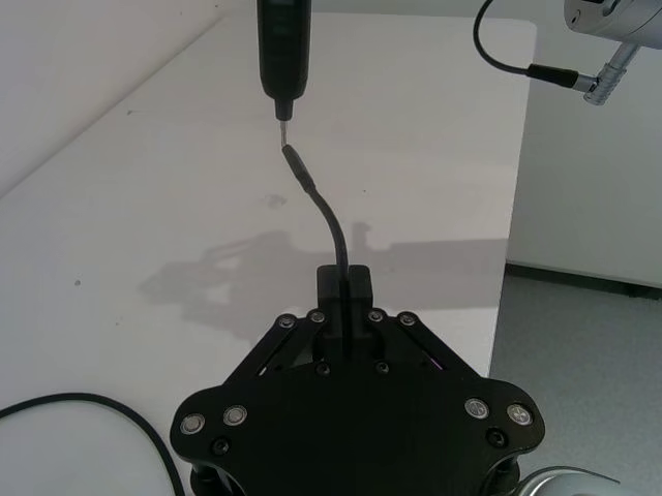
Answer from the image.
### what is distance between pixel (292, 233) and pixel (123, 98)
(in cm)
about 36.9 cm

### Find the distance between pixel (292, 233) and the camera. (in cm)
about 37.2 cm

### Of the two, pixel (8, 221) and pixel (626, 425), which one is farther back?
pixel (626, 425)

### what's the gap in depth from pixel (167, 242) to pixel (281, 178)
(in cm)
about 7.2 cm

